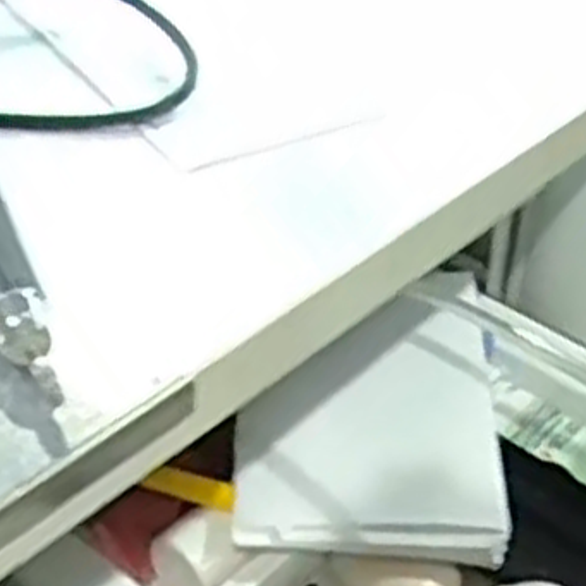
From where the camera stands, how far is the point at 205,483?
19.05 inches

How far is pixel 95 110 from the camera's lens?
45.5 cm

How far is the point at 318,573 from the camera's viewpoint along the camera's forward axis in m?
0.484

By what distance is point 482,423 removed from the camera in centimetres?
50.9

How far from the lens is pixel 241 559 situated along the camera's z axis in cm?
47.1

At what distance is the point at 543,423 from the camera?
542mm

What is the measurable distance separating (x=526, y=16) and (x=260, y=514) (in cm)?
33.4

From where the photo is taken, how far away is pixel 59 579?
1.490ft

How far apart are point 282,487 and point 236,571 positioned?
36 millimetres

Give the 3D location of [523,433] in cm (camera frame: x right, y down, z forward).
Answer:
(10.2, 6.2, 53.7)

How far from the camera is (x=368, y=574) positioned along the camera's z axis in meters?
0.474

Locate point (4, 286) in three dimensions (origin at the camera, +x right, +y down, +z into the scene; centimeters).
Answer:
(-7.8, -0.2, 33.9)

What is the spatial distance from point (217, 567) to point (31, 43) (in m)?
0.217

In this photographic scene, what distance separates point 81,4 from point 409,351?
0.198 metres

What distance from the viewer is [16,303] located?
334mm

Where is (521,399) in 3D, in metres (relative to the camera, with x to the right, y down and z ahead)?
(0.104, 0.049, 0.555)
